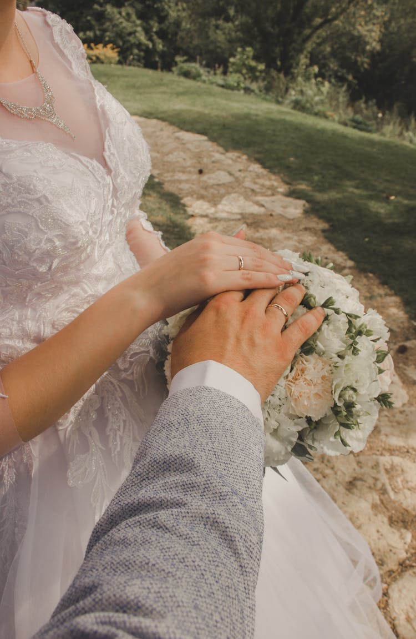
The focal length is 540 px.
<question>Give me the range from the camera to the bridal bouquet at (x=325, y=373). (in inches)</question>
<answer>about 24.0 inches</answer>
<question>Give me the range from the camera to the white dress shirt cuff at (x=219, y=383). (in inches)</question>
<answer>about 19.9 inches</answer>
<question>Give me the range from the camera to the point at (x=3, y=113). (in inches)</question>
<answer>about 27.7 inches</answer>
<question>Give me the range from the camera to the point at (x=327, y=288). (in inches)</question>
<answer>about 25.3 inches</answer>
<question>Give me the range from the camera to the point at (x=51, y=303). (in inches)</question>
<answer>about 28.0 inches</answer>
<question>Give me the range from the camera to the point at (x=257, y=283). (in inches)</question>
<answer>about 24.6 inches</answer>
